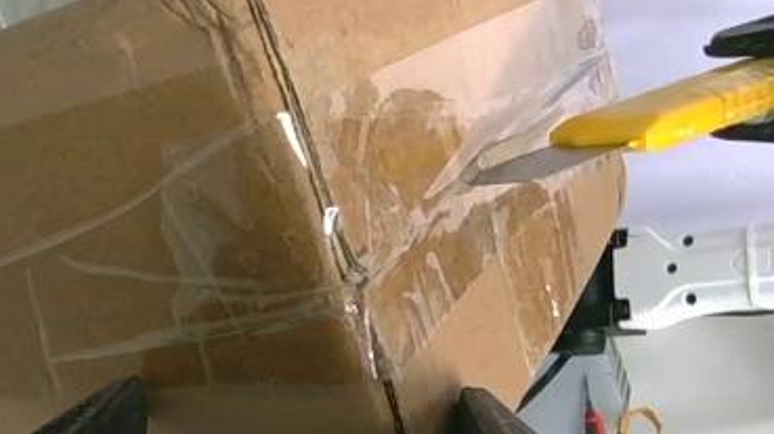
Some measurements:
Q: fingers to the box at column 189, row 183 how far
I need it in centimeters. A rough figure will do.
A: 5 cm.
Q: How far must the end effector move forward until its tips are level with the yellow utility knife? I need it in centimeters. A rough figure will do.
A: 6 cm.
Q: What's the horizontal offset of the yellow utility knife from the tool tip in this view? I need it in centimeters. A rough figure will do.
A: Right: 9 cm.
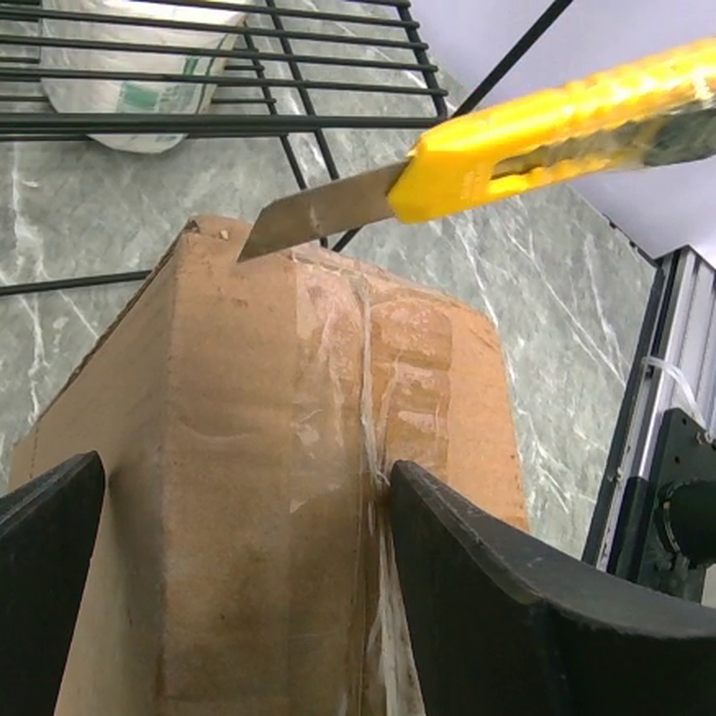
Q: fingers to the yellow utility knife how far
I need it in centimeters. A rough figure will do.
A: 11 cm.
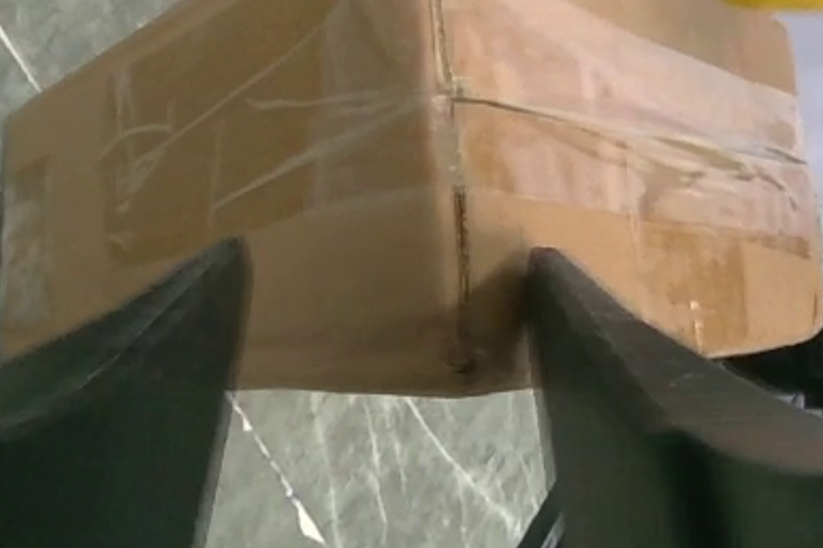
Q: fingers to the box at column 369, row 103 how far
I need it in centimeters. A rough figure will do.
A: 3 cm.
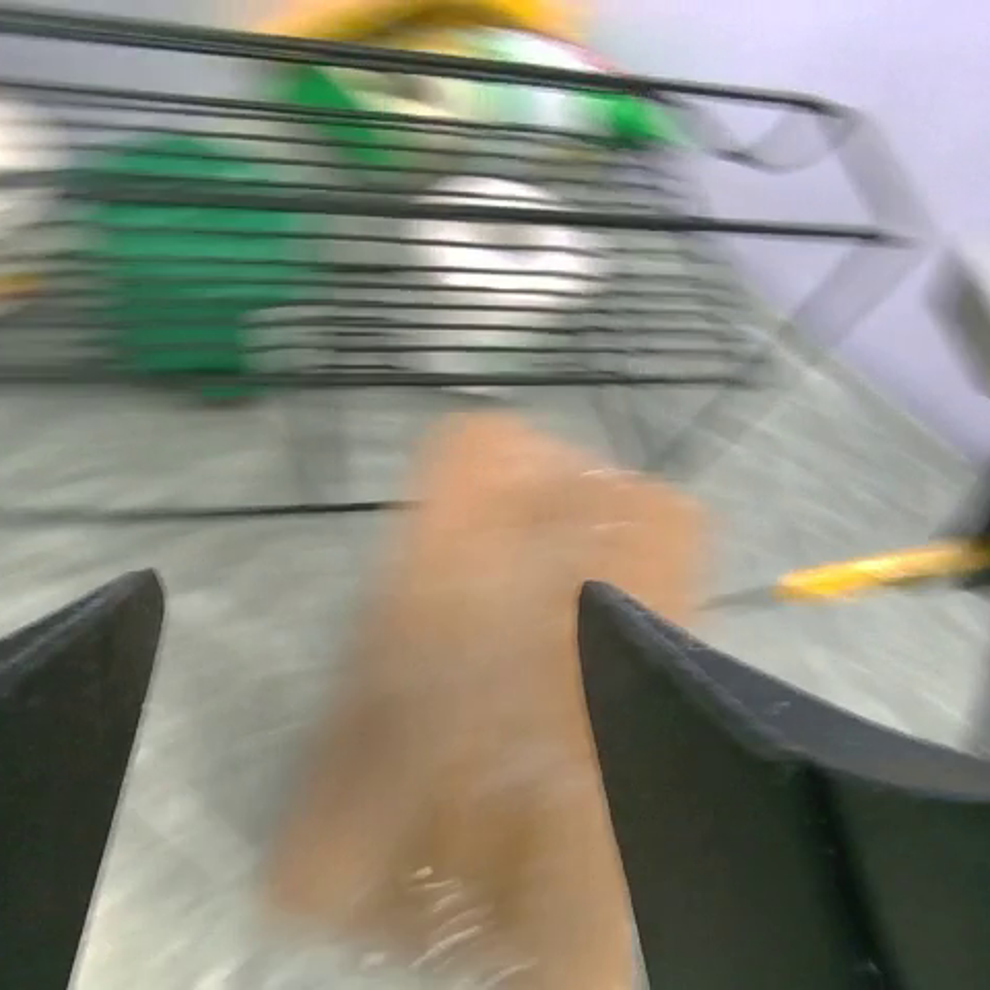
Q: fingers to the yellow utility knife how far
I need it in centimeters. A rough figure will do.
A: 29 cm.
